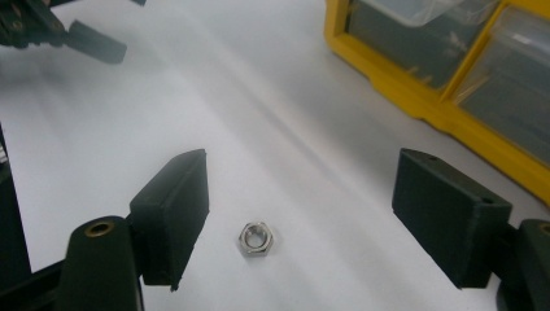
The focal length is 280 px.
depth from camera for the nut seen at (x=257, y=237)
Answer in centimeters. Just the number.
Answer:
20.2
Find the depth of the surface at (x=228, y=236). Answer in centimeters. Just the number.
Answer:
20.4
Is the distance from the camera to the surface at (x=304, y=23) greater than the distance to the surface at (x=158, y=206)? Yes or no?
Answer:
yes
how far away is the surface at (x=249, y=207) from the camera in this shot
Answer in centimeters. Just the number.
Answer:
21.6
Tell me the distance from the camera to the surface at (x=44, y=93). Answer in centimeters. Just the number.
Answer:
29.0
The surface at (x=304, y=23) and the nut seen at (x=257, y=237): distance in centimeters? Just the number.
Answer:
26.4
